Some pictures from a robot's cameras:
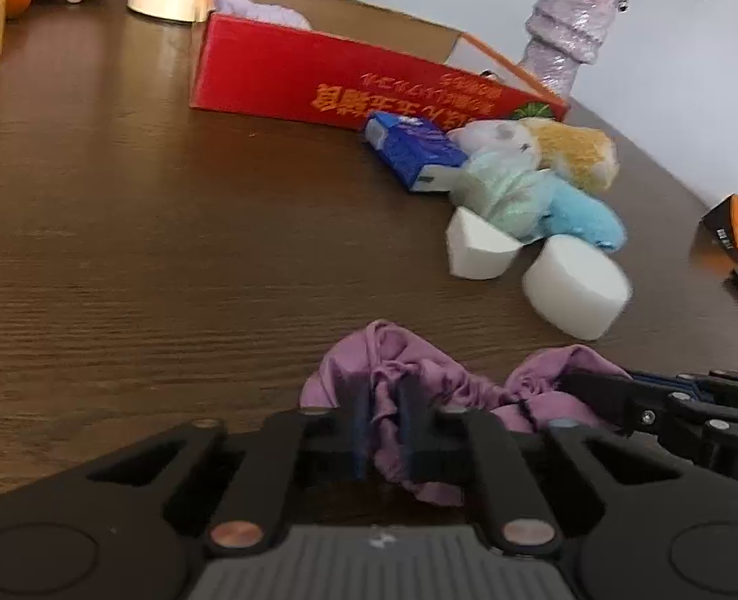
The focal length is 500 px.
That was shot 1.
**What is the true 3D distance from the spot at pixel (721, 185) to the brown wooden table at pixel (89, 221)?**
Around 87.3 cm.

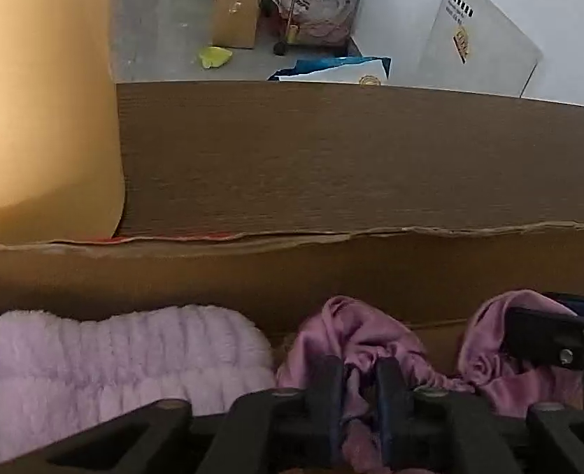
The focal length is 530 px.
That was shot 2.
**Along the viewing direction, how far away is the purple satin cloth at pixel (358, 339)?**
Around 14.9 cm.

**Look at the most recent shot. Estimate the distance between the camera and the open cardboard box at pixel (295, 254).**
Around 17.8 cm.

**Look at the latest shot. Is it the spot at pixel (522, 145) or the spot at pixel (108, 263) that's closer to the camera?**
The spot at pixel (108, 263).

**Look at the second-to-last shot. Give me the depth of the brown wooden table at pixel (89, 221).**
Around 20.5 cm.

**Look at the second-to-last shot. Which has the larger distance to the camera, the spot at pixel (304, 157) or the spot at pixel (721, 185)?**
The spot at pixel (721, 185).

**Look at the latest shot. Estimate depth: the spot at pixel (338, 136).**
Around 32.7 cm.

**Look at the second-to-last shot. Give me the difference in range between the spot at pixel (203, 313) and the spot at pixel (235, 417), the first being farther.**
Around 2.8 cm.

